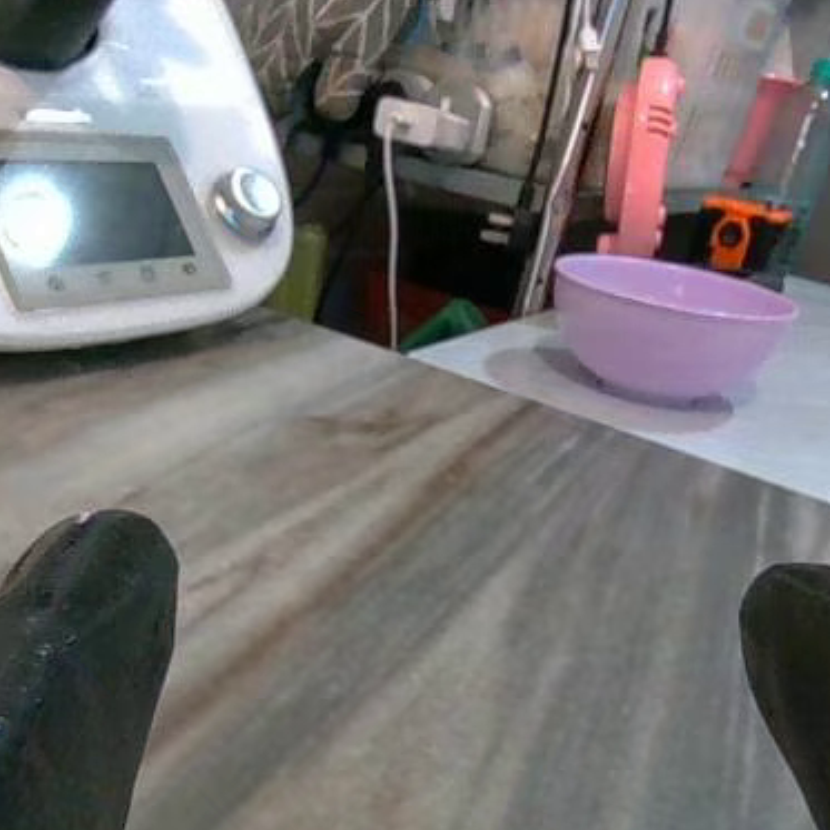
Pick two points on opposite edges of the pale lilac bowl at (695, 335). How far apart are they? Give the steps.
True size ≈ 12.4 cm
Edge pixels: (560, 313), (775, 348)
Size in pixels = √((775 - 560)² + (348 - 313)²) = 218 px
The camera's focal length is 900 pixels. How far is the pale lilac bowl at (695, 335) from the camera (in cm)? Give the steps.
Distance from the camera = focal length · true size / size in pixels = 900 · 12.4 / 218 = 51.2 cm
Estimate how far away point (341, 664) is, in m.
0.25
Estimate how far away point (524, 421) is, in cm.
46.1
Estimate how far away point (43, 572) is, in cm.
7.9
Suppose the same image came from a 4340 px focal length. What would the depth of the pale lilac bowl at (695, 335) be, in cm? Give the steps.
Distance from the camera = focal length · true size / size in pixels = 4340 · 12.4 / 218 = 246.9 cm
